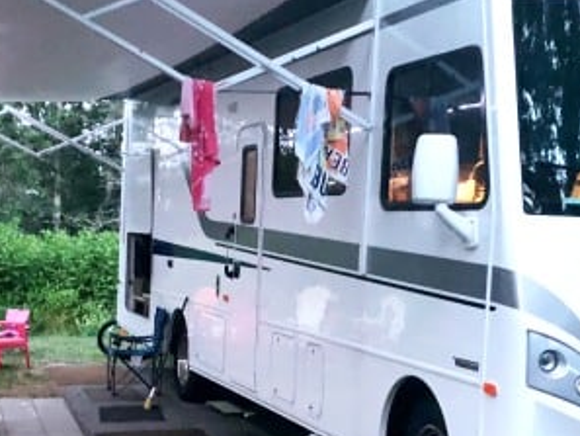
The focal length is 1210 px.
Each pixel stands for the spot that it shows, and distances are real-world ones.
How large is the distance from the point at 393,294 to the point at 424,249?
46 cm

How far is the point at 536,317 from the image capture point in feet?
17.0

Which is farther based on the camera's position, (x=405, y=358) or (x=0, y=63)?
(x=0, y=63)

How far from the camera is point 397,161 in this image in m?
6.60

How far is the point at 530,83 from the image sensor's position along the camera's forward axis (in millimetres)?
5501

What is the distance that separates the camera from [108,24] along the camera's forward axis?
856 centimetres

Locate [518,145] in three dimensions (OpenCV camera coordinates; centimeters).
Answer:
(102, -32, 542)

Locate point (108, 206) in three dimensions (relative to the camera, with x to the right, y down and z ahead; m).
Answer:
(-4.30, -0.27, 28.91)

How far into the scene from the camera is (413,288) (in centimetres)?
625

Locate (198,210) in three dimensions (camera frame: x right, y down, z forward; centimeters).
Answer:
(-69, -6, 921)

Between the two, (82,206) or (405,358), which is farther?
(82,206)

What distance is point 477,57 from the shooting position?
225 inches

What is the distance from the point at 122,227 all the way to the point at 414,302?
25.2 ft

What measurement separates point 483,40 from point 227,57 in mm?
4234

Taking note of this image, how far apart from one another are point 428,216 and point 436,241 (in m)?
0.17

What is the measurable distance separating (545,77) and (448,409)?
1637 millimetres

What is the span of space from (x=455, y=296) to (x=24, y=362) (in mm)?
8363

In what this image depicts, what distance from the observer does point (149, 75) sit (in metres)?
11.2

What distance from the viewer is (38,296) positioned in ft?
56.8

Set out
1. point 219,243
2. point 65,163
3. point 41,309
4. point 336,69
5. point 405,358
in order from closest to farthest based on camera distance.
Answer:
point 405,358, point 336,69, point 219,243, point 41,309, point 65,163

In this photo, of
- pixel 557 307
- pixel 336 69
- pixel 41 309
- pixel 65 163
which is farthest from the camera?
pixel 65 163

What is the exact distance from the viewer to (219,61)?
9.86 meters
